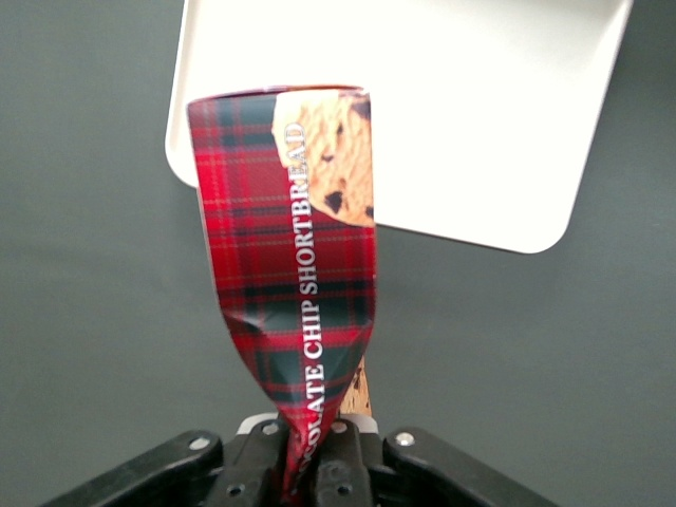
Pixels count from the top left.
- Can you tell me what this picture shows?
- A black gripper holds a red tartan chocolate chip shortbread package over a dark grey surface, next to a white tray.
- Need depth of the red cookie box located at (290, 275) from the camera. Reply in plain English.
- Around 4.1 in.
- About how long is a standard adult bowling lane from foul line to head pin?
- About 18 metres (60 feet)
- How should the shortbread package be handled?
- Gently, to avoid crushing the contents
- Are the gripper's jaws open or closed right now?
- Closed, pinching something
